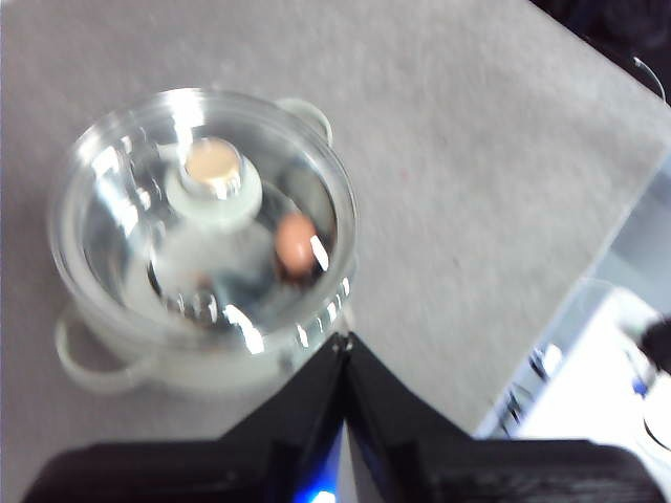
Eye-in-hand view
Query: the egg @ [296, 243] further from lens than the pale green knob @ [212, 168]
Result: Yes.
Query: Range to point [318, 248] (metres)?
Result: Approx. 0.467 metres.
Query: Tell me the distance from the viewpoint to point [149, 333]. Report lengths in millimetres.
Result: Approx. 341 millimetres.
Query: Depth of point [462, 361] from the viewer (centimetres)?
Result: Approx. 51.9 centimetres.
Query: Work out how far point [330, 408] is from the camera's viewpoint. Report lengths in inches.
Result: Approx. 4.0 inches.
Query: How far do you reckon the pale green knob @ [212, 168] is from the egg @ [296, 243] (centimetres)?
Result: Approx. 13.5 centimetres.
